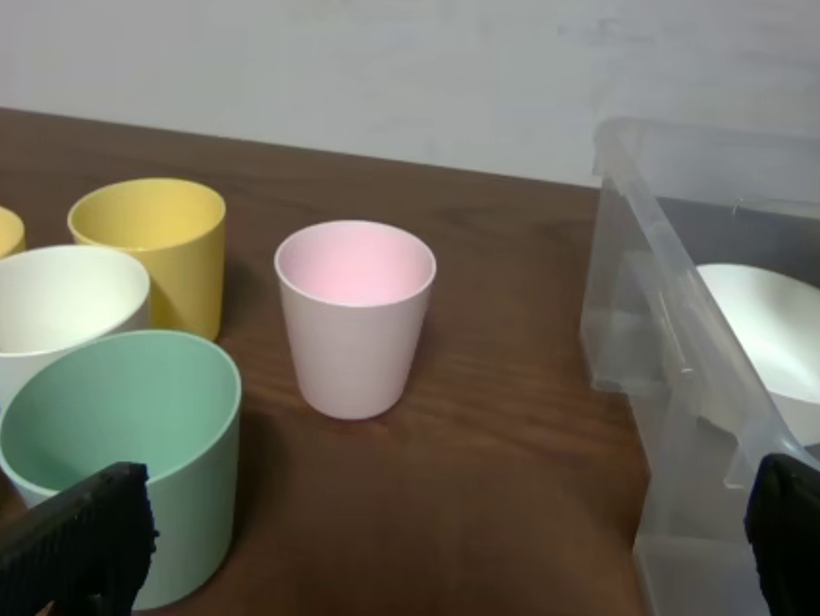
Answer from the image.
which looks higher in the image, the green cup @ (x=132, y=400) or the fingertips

The green cup @ (x=132, y=400) is higher in the image.

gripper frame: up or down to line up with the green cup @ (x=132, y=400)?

Move down.

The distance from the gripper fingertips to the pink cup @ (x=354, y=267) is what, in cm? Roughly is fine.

Something like 25 cm.

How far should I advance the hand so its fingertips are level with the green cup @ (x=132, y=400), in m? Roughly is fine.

That'd be 0.13 m.

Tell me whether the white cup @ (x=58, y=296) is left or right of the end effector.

The white cup @ (x=58, y=296)? left.

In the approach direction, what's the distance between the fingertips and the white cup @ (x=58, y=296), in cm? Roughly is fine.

Something like 18 cm.

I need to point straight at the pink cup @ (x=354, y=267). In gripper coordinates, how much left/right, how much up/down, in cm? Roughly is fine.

To center the pink cup @ (x=354, y=267) on the tool axis, the gripper moves 5 cm left and 8 cm down.

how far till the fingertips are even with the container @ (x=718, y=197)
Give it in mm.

About 286 mm, forward only.

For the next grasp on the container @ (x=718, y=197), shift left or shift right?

Looks like right.

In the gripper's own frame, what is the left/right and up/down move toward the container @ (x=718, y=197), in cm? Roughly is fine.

To center the container @ (x=718, y=197) on the tool axis, the gripper moves 17 cm right and 5 cm down.

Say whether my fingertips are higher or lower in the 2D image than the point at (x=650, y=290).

In the 2D image, the fingertips appear lower than the point at (x=650, y=290).

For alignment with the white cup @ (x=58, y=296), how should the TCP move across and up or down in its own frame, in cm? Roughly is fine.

The gripper should go 18 cm left and 7 cm down.

